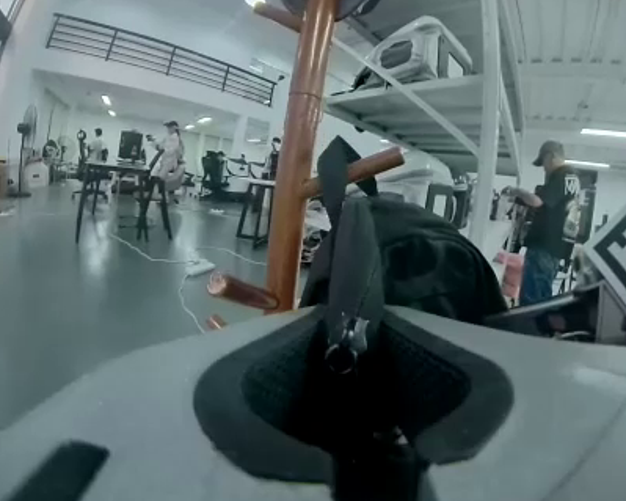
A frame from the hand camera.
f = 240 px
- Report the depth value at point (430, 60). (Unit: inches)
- 16.3 inches
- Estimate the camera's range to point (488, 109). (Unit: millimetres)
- 333 millimetres
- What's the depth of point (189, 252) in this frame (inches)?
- 90.8 inches
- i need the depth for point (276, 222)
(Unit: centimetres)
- 21.4 centimetres
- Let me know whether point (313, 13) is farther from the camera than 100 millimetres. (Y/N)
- Y
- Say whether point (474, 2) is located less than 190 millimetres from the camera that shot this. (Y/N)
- N
